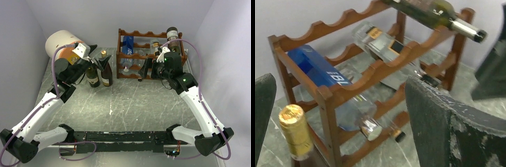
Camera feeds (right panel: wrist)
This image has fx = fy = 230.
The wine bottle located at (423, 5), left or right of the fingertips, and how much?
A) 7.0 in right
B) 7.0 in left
A)
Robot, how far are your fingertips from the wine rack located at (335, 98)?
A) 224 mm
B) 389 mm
A)
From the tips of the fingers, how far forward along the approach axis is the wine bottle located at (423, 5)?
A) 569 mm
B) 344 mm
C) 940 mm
B)
